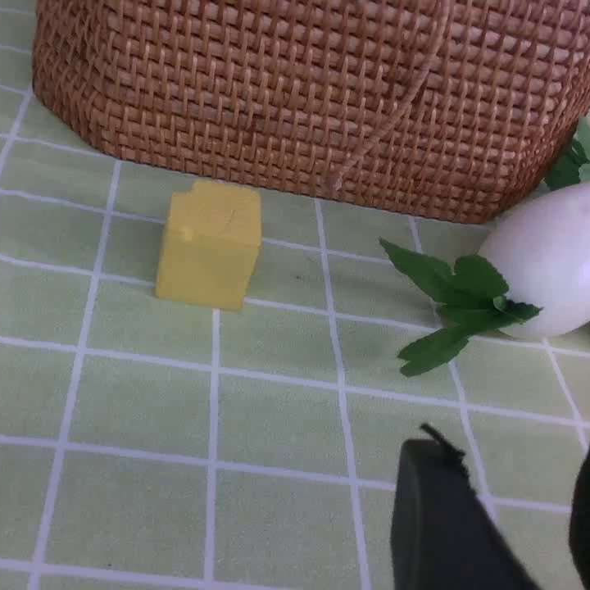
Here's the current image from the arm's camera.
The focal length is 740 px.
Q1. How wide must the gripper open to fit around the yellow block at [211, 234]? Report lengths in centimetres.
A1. approx. 3.4 cm

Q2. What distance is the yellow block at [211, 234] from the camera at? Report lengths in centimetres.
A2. approx. 26.0 cm

